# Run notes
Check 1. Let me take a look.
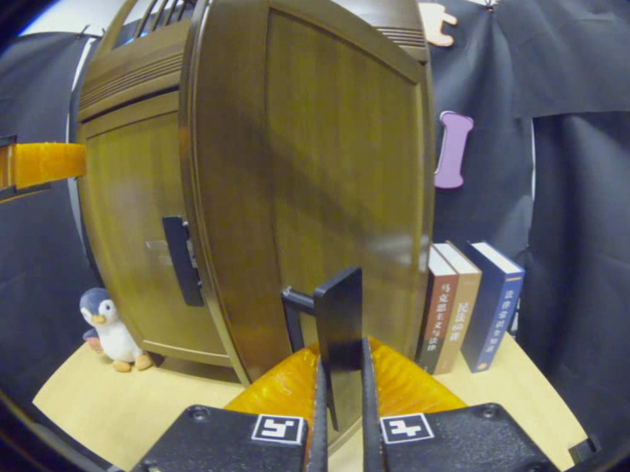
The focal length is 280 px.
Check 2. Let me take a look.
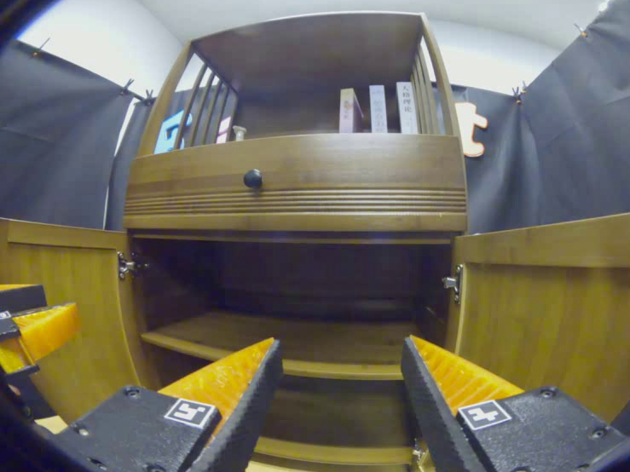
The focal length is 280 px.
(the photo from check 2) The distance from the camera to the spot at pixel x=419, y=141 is 33.0 centimeters.
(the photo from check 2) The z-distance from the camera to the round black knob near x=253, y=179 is 34.7 centimeters.
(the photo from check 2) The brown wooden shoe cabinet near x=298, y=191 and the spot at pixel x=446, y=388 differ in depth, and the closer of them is the spot at pixel x=446, y=388.
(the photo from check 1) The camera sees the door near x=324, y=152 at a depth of 16.0 centimeters.
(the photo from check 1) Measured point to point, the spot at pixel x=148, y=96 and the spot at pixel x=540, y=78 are 100.2 centimeters apart.
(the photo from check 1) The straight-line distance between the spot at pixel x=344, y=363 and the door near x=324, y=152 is 13.4 centimeters.
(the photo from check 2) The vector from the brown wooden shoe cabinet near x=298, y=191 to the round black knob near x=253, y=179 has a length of 6.3 centimeters.
